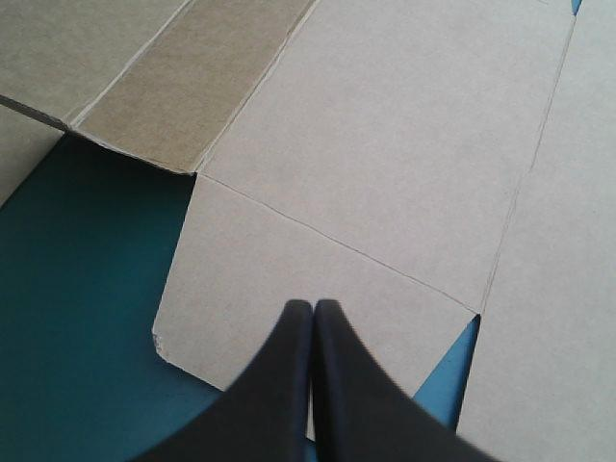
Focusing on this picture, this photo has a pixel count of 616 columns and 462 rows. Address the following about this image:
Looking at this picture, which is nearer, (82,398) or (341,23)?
(82,398)

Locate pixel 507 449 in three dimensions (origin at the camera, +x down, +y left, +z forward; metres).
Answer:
(0.120, -0.100, 0.240)

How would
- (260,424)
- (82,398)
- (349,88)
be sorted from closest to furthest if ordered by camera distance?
(260,424) → (82,398) → (349,88)

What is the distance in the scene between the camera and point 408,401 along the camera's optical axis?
7.7 cm

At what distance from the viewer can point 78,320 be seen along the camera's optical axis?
256 millimetres

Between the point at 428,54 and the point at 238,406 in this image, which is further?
the point at 428,54

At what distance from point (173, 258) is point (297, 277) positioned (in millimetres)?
72

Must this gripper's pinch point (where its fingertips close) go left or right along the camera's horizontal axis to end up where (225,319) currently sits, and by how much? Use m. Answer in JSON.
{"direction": "left", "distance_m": 0.046}

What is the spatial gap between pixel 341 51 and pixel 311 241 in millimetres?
156

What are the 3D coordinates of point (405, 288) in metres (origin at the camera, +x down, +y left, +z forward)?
(0.046, -0.057, 0.274)

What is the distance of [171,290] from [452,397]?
16.1 centimetres

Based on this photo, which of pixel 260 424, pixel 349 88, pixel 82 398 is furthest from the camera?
pixel 349 88

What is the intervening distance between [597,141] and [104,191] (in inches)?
12.91

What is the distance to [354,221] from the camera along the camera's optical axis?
0.291 m

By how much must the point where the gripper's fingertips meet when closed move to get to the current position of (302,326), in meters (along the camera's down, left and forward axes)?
(-0.007, 0.002, -0.021)

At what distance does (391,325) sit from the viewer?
0.264 m

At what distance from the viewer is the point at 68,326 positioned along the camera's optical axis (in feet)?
0.830

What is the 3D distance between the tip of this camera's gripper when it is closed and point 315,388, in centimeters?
2.3

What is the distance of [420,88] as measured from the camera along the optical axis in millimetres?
345

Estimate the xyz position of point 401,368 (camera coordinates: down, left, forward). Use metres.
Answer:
(0.085, -0.050, 0.253)

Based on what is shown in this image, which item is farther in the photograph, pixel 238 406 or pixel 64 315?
pixel 64 315

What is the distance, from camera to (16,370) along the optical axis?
242 millimetres

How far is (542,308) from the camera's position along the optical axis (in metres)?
0.275

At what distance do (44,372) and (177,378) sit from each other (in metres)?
0.067

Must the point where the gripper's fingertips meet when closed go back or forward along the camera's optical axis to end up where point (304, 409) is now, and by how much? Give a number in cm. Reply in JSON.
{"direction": "back", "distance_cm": 4.7}

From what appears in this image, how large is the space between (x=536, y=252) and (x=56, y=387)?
27.6 centimetres

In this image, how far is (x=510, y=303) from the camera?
27.5 cm
